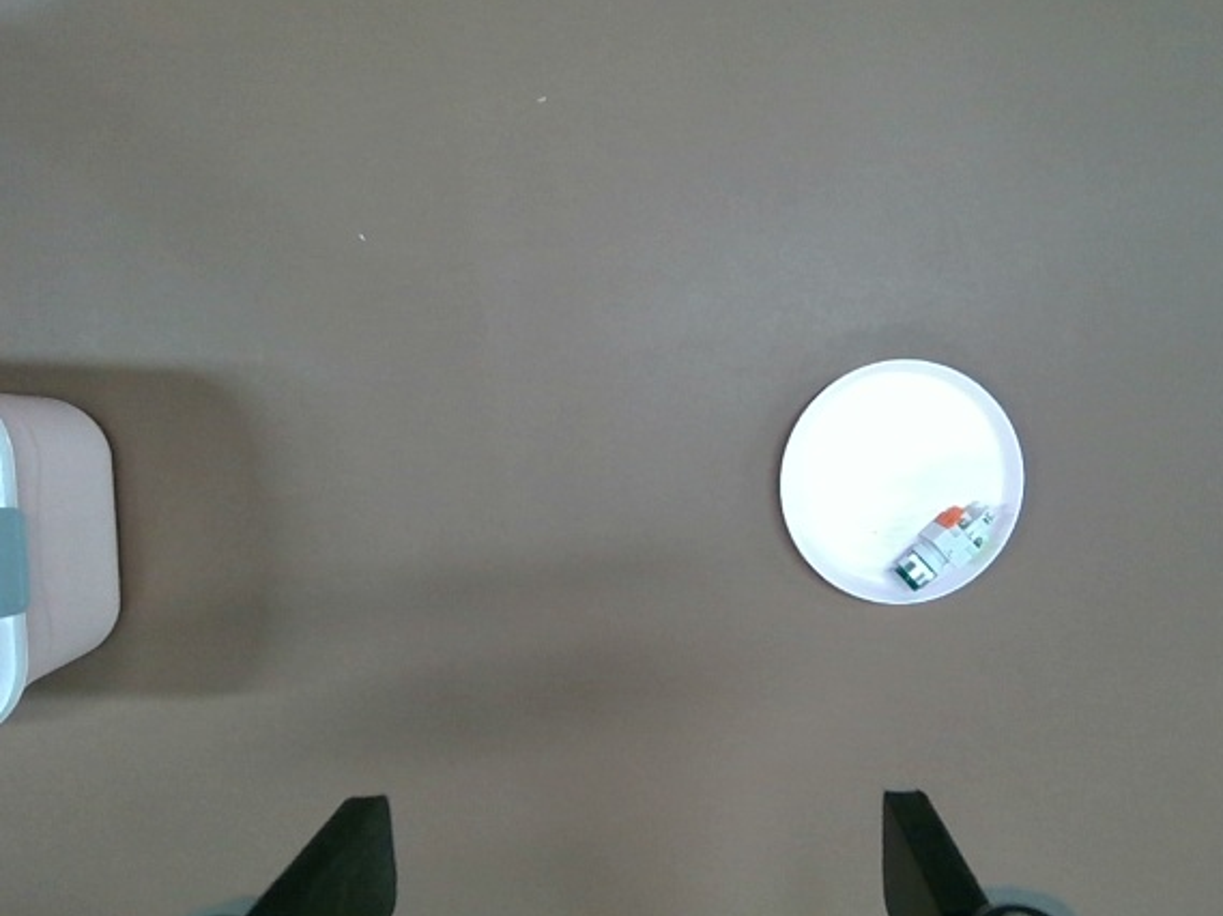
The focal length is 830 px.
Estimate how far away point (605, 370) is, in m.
0.625
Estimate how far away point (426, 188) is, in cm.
60.7
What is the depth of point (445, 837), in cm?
66.3
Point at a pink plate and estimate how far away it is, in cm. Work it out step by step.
Location: (899, 484)
Edges: (779, 482), (1024, 482)
Span in pixels = 1024 − 779 = 245 px
Real span ≈ 18.7 cm
Distance from the camera = focal length × real span / span in pixels = 830 × 18.7 / 245 = 63.4 cm
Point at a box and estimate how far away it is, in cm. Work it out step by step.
Location: (50, 553)
Edges: (60, 401), (60, 667)
Span in pixels = 667 − 401 = 266 px
Real span ≈ 18.7 cm
Distance from the camera = focal length × real span / span in pixels = 830 × 18.7 / 266 = 58.3 cm
